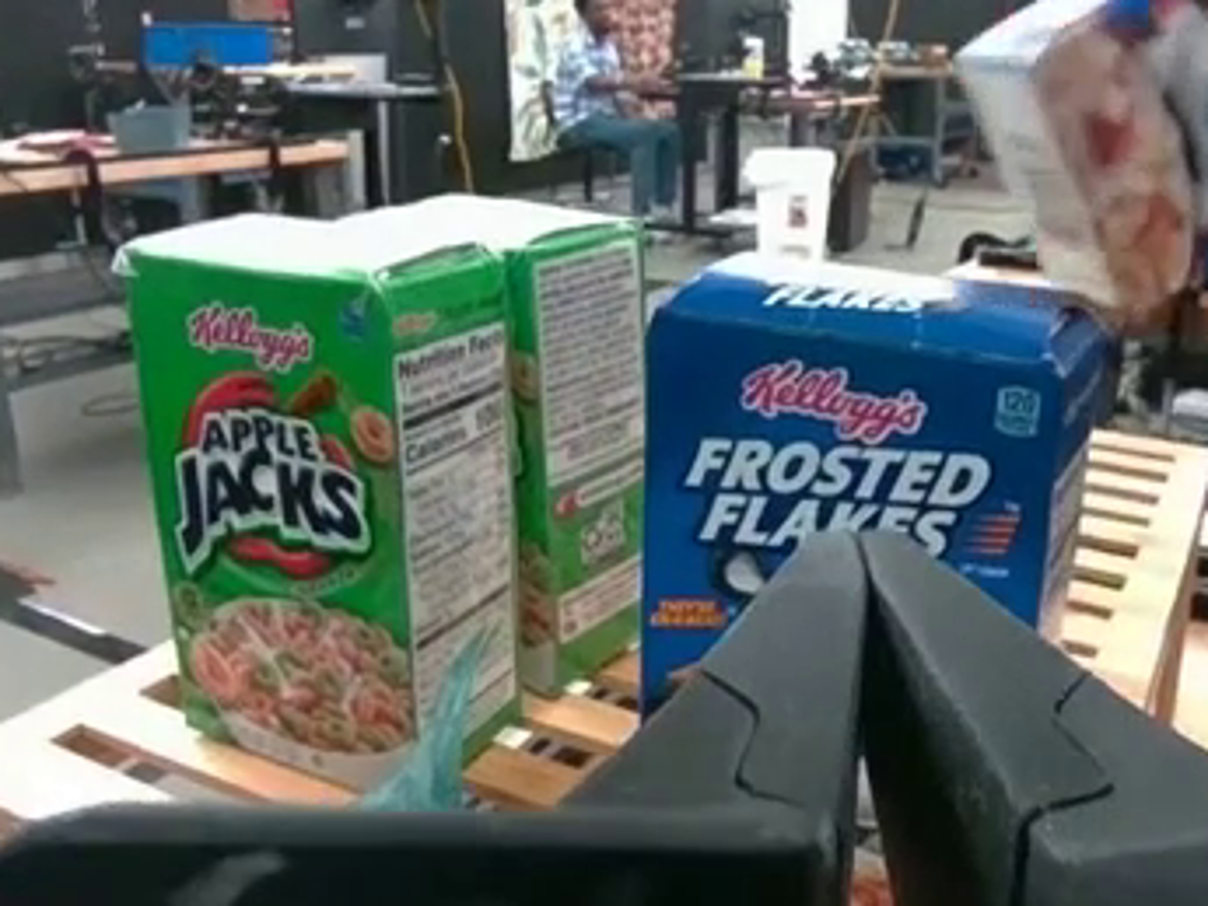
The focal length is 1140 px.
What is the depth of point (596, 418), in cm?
28.8
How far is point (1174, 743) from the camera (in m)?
0.065
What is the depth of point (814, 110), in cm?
549.4
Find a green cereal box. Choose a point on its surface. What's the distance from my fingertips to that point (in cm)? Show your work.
Where the fingertips would meet: at (869, 584), depth: about 11.0 cm
Green cereal box: at (316, 341), depth: about 23.2 cm
Ahead = object depth - fingertip depth = 23.2 - 11.0 = 12.2 cm
Right of the fingertips: about -10.2 cm
Down from the fingertips: about -2.8 cm
Total distance = sqrt(ahead^2 + right^2 + down^2) = sqrt(12.2^2 + (-10.2)^2 + (-2.8)^2) = 16.1 cm
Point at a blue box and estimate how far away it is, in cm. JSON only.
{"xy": [877, 400], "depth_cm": 19.1}
